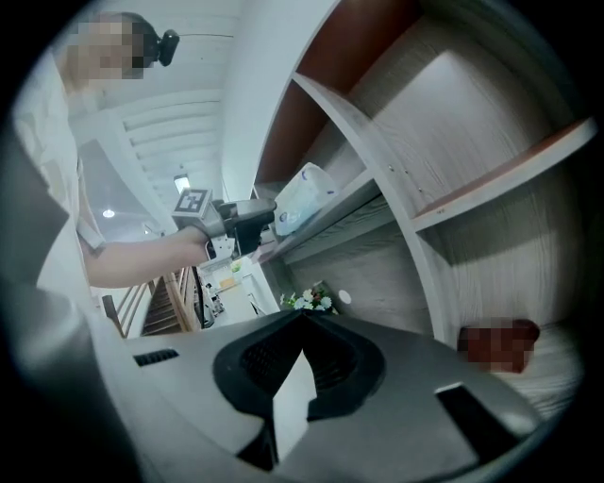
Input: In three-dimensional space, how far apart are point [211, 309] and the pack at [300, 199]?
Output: Approximately 4713 millimetres.
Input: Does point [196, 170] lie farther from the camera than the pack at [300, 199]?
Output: Yes.
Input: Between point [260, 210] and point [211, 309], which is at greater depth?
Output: I'd go with point [211, 309].
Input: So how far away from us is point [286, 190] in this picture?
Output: The depth is 280 millimetres.
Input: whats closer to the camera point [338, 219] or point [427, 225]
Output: It's point [427, 225].
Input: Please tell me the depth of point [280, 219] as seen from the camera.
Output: Estimated at 294 millimetres.
